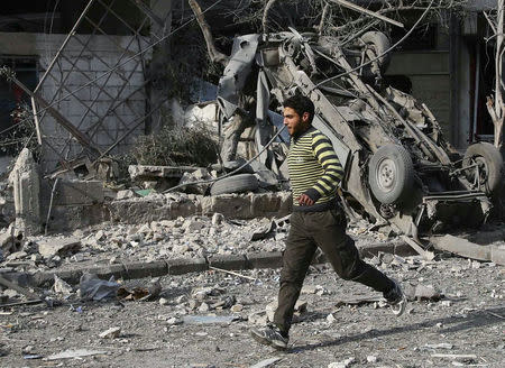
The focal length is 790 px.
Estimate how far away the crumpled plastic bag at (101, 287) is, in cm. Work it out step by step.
Edge pixels: (79, 282), (119, 289)
Actual size ≈ 37.2 cm
Apparent size = sqrt((119 - 79)^2 + (289 - 282)^2) = 41 px
Distance = focal length * actual size / apparent size = 790 * 37.2 / 41 = 716.8 cm
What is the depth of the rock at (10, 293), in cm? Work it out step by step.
Edge pixels: (3, 292), (19, 295)
Actual size ≈ 15.6 cm
Apparent size = sqrt((19 - 3)^2 + (295 - 292)^2) = 16 px
Distance = focal length * actual size / apparent size = 790 * 15.6 / 16 = 770.2 cm
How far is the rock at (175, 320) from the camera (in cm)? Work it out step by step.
Edge pixels: (166, 322), (182, 321)
Actual size ≈ 13.5 cm
Apparent size = sqrt((182 - 166)^2 + (322 - 321)^2) = 16 px
Distance = focal length * actual size / apparent size = 790 * 13.5 / 16 = 666.6 cm
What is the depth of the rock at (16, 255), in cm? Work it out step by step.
Edge pixels: (6, 258), (27, 253)
Actual size ≈ 23.6 cm
Apparent size = sqrt((27 - 6)^2 + (258 - 253)^2) = 22 px
Distance = focal length * actual size / apparent size = 790 * 23.6 / 22 = 847.5 cm
